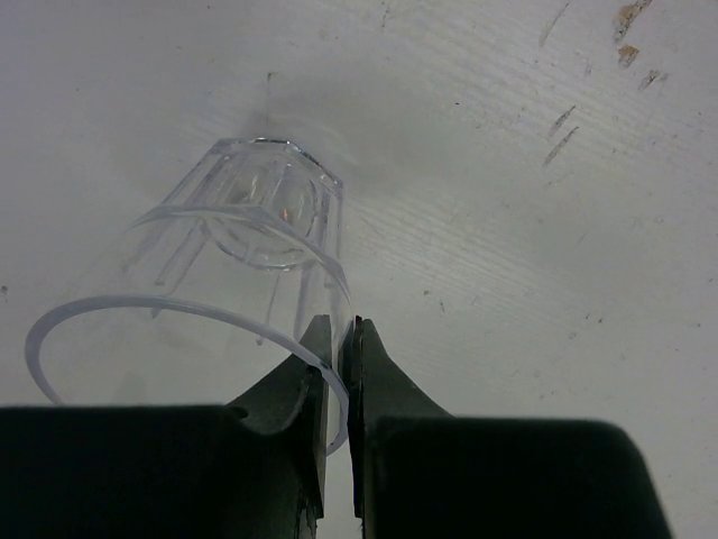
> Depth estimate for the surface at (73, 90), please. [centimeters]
18.4
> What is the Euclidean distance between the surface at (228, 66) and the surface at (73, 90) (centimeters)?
6.9
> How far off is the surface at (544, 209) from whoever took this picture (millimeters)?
203
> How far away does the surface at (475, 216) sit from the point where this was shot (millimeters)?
205
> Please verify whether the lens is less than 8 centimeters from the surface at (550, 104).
no
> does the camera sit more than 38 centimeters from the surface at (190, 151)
no
